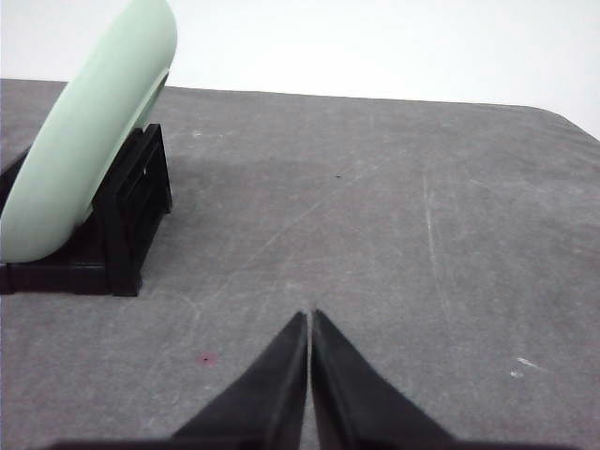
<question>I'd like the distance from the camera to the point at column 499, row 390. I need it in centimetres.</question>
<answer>I'd estimate 24.3 cm.</answer>
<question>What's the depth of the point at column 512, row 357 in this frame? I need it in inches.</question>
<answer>Roughly 10.4 in.</answer>
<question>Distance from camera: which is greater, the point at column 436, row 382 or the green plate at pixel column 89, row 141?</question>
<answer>The point at column 436, row 382.</answer>
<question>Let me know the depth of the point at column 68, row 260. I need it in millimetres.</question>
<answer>I'd say 277 mm.</answer>
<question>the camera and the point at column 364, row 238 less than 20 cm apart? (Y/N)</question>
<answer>N.</answer>
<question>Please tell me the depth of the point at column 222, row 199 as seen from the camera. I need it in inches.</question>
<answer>Somewhere near 15.8 in.</answer>
